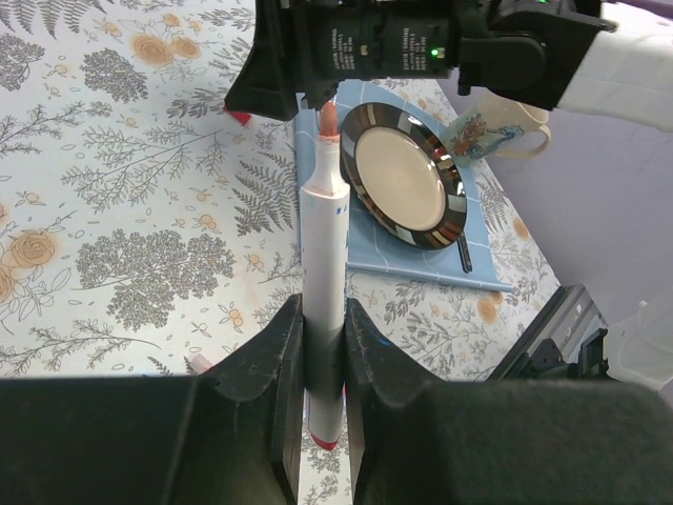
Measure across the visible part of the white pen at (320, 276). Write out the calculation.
Real size ≈ 1.1 cm
Edge pixels: (303, 276), (345, 276)
Size in the image = 345 - 303 = 42 px
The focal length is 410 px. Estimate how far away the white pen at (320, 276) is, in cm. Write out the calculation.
Depth = focal length × real size / size in the image = 410 × 1.1 / 42 = 10.7 cm
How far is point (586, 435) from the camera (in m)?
0.031
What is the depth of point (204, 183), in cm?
41.1
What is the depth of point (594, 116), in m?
0.650
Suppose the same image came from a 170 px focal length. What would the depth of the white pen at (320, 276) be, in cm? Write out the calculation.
Depth = focal length × real size / size in the image = 170 × 1.1 / 42 = 4.5 cm
